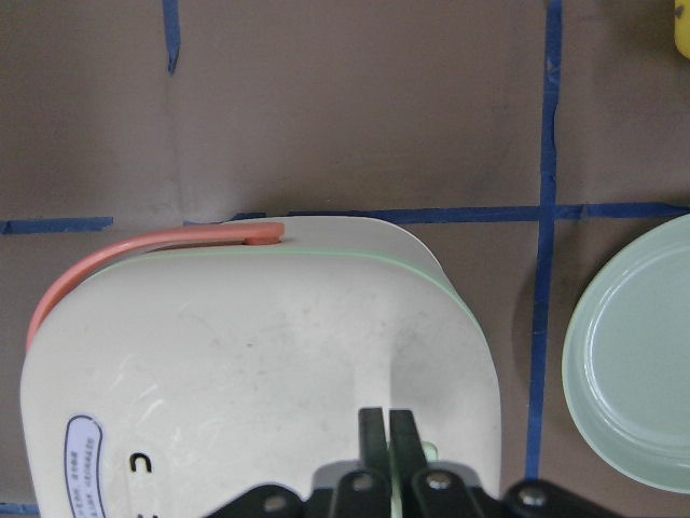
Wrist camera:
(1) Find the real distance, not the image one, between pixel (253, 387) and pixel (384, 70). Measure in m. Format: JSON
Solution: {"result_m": 0.229}
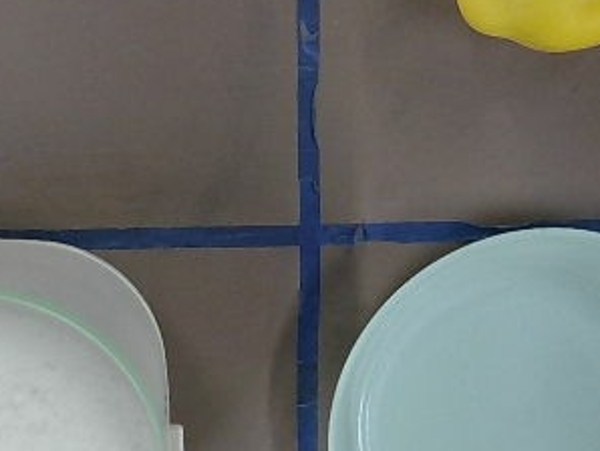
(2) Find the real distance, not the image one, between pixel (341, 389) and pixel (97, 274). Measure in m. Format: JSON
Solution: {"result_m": 0.131}
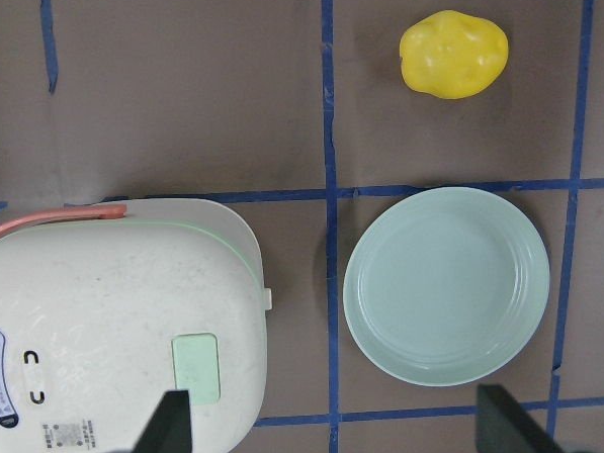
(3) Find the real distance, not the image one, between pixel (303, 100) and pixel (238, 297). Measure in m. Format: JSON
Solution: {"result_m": 0.222}
